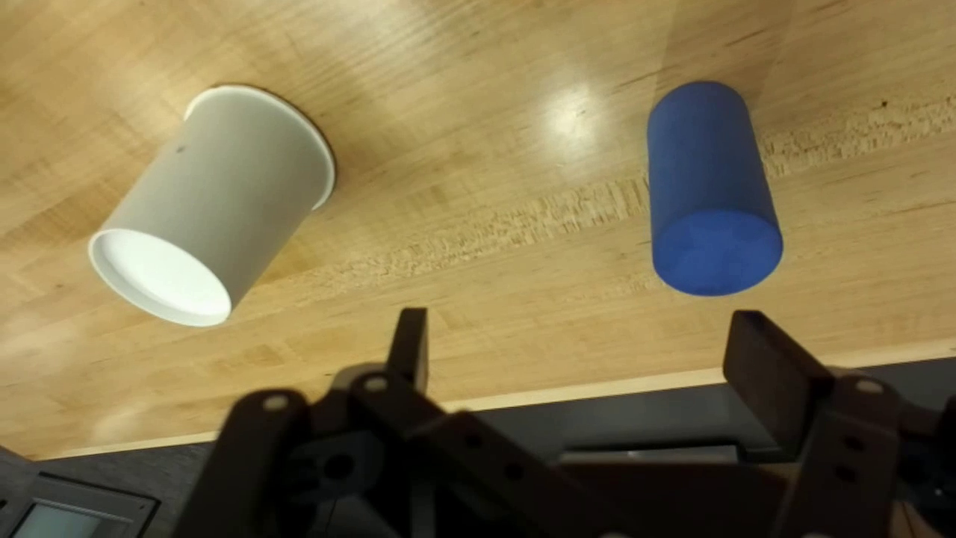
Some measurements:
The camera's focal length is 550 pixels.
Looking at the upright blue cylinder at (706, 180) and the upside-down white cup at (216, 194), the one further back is the upside-down white cup.
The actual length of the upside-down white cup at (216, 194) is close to 111 millimeters.
